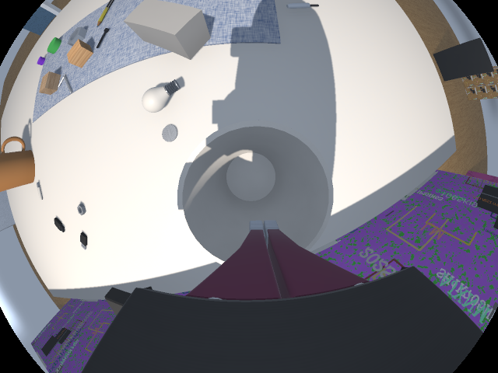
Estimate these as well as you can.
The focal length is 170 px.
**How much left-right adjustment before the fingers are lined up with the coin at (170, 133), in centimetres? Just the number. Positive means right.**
-9.8

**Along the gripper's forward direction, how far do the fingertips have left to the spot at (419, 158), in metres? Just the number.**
0.089

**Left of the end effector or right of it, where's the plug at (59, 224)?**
left

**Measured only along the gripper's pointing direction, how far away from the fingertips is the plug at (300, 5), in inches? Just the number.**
3.3

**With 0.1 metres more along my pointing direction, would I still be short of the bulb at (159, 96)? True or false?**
false

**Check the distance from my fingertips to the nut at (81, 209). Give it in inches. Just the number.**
11.5

